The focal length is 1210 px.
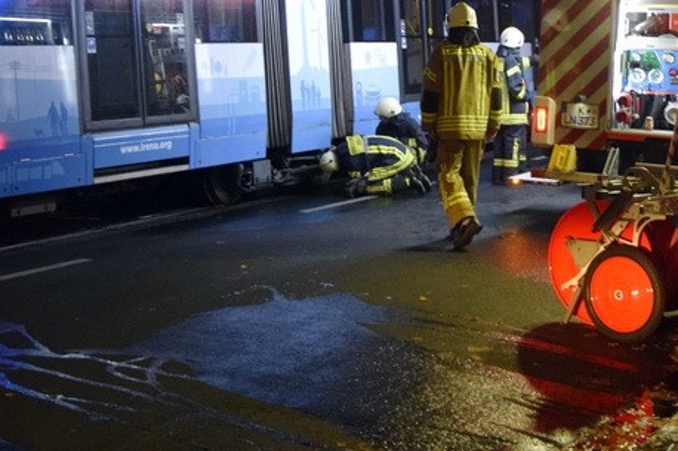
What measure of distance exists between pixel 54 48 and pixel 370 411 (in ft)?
22.1

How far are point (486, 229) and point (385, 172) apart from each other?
2836 mm

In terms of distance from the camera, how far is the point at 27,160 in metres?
11.5

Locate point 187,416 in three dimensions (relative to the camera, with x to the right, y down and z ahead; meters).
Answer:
(-0.75, 0.95, 6.21)

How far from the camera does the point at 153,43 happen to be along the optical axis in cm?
1289

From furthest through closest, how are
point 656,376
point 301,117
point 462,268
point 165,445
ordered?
point 301,117, point 462,268, point 656,376, point 165,445

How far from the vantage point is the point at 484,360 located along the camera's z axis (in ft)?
23.6

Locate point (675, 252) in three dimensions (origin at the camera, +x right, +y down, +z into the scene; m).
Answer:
(2.21, 0.18, 7.84)

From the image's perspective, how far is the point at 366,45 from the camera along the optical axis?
1641 centimetres

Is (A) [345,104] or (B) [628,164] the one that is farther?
(A) [345,104]

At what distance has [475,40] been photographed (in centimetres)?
1075

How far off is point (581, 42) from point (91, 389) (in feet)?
22.2

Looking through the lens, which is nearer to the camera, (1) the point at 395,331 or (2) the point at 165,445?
(2) the point at 165,445

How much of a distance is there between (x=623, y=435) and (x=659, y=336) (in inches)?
74.8

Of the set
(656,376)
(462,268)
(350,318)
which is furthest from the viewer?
(462,268)

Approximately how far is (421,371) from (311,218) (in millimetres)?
5885

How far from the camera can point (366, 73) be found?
16353 millimetres

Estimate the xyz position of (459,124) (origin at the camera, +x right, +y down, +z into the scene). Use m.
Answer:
(1.05, -0.88, 10.48)

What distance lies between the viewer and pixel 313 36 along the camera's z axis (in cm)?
1528

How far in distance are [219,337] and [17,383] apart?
1373 millimetres

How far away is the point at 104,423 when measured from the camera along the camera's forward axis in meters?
6.10

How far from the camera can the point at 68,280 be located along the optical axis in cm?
955

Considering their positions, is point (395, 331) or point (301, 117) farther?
point (301, 117)
